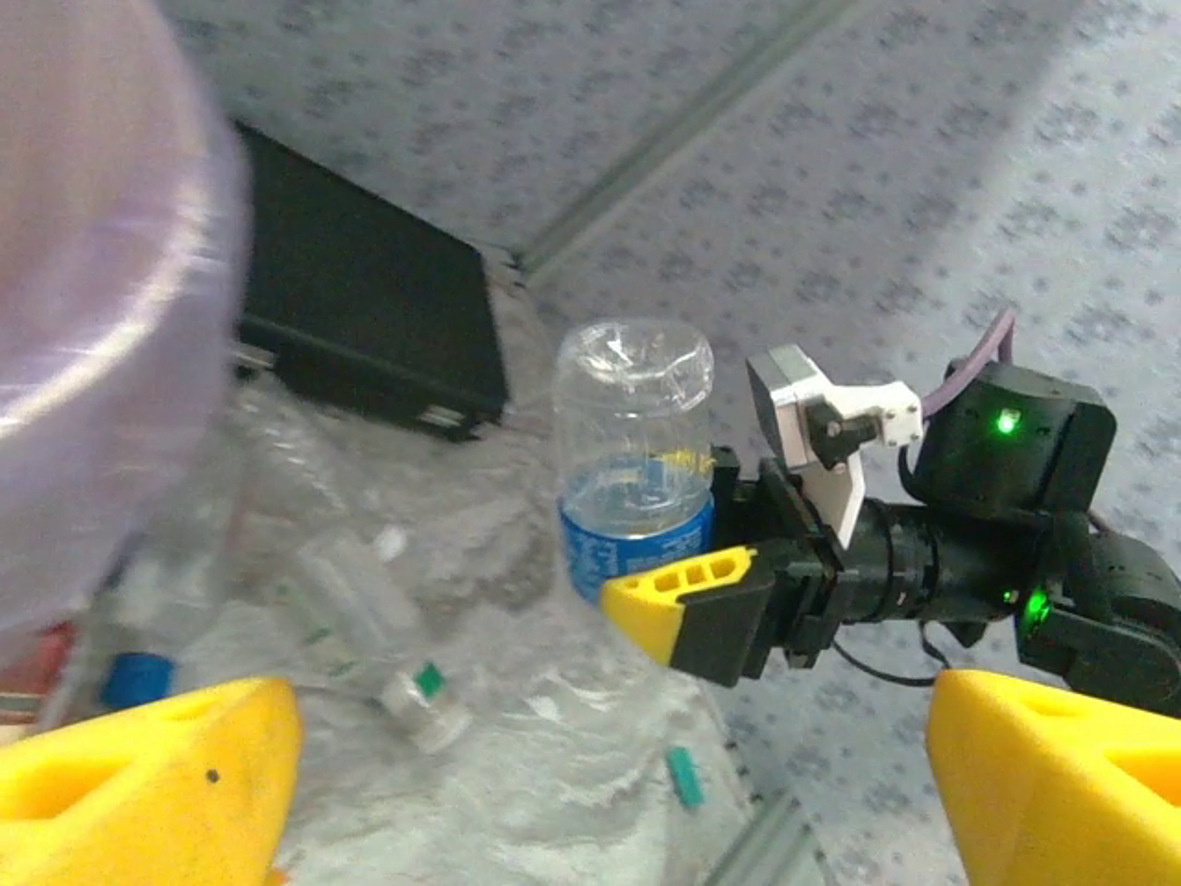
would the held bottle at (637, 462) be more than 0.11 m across No.
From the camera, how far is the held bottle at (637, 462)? Close to 289 mm.
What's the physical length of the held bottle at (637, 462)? Somewhere around 104 mm.
